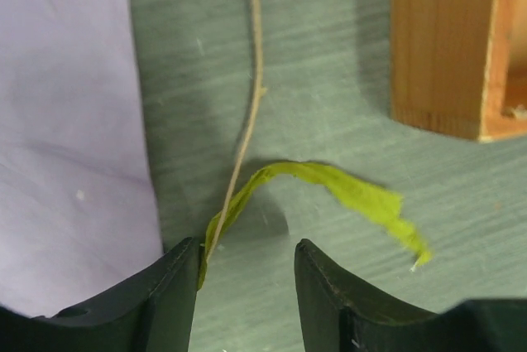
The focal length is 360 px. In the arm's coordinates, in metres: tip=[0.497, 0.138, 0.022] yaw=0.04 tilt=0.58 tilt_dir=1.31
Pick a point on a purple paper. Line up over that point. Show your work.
Purple paper: at (33, 224)
Going straight down, the gripper lands at: (242, 240)
Offset right in the image ≈ -0.079 m
Offset up in the image ≈ 0.015 m
Image right, in the arm's axes = (cos(yaw), sin(yaw)) = (cos(0.04), sin(0.04)) = (0.999, 0.040)
Image up, in the arm's axes = (-sin(yaw), cos(yaw)) = (-0.040, 0.999)
Move = offset right × image right + offset up × image up = -0.079 × (0.999, 0.040) + 0.015 × (-0.040, 0.999) = (-0.080, 0.012) m
New position = tip + move = (0.497, 0.138) + (-0.080, 0.012) = (0.417, 0.150) m
Distance to move = √((-0.080)² + 0.012²) = 0.081 m
Lined up already (within 0.02 m)? 0.081 ≥ 0.02, so no
